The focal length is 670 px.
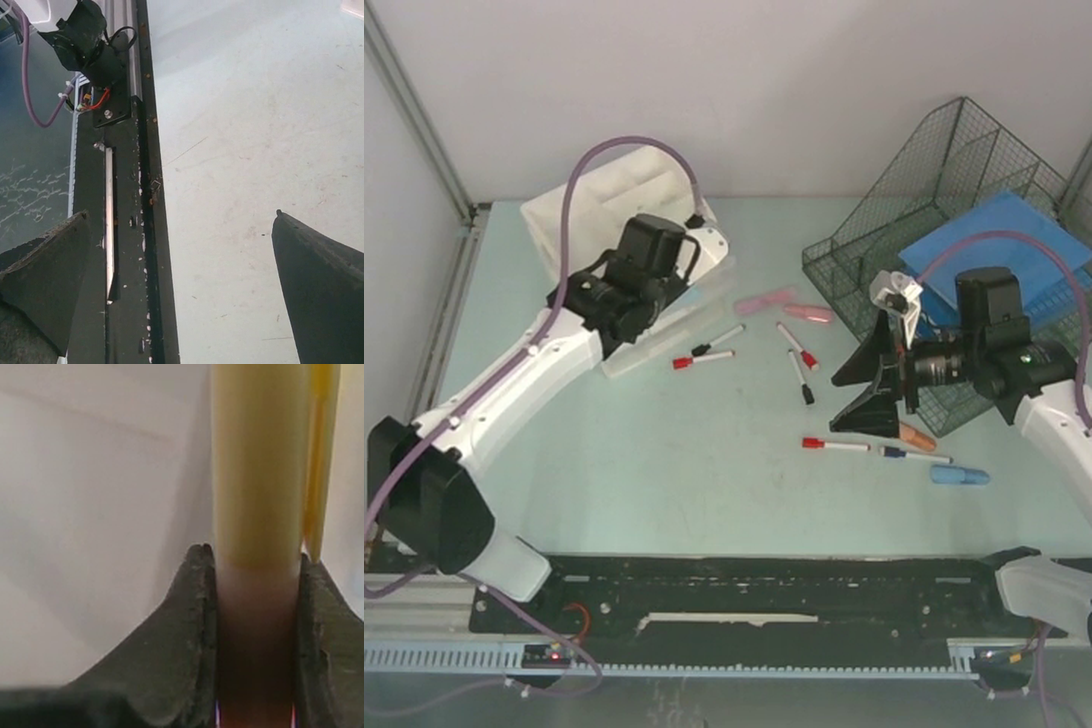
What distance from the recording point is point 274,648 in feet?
0.294

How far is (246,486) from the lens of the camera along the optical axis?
0.096 m

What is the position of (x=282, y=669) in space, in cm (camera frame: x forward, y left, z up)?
(8.2, -1.2, -1.5)

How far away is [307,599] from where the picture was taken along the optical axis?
0.107m

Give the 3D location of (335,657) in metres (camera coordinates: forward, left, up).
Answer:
(0.084, -0.019, -0.014)

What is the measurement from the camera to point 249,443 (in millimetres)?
92

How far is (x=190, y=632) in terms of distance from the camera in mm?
96

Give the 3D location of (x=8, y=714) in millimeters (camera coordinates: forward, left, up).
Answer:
(35, 8, -8)

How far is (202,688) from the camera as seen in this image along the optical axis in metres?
0.076

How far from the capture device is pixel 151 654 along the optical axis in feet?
0.291

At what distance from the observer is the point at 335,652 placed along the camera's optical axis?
8.6 cm

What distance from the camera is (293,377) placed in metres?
0.086
